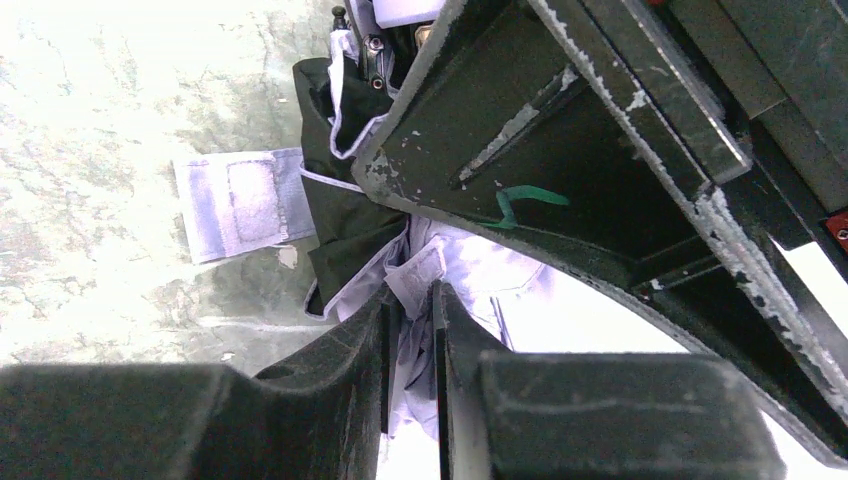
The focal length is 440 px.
- I'm curious how wide the fabric at (242, 197) is.
(a) 1.4 inches
(b) 2.7 inches
- a
- how far away is the fabric at (242, 197) from the camera in this shot
(a) 5.2 inches
(b) 10.2 inches
- a
